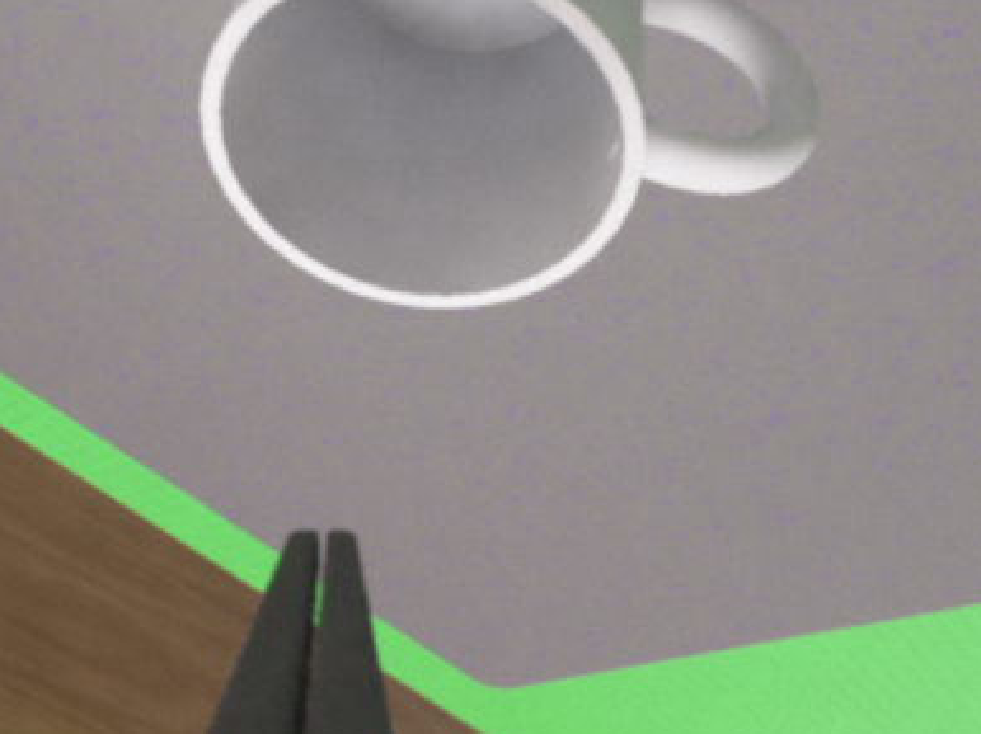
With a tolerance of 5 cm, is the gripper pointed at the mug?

Yes.

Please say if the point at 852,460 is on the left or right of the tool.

Right.

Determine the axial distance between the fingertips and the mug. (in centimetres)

13.9 cm.

